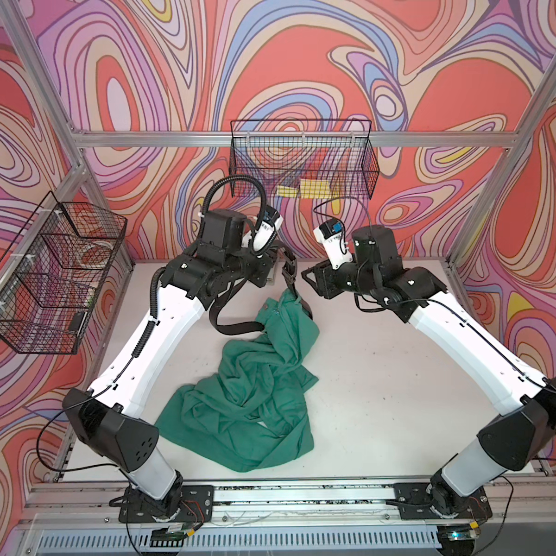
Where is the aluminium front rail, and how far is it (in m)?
(526, 500), 0.766 m
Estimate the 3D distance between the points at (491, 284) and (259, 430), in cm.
83.6
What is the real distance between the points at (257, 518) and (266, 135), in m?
0.929
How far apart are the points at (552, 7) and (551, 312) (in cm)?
66.7
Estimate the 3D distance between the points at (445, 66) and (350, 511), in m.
1.055
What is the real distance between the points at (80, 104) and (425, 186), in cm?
99.2
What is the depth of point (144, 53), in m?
0.786
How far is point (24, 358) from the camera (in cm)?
76.4
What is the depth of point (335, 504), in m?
0.763
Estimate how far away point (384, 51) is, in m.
0.794
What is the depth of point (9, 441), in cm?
71.0
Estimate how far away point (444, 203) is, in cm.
110.2
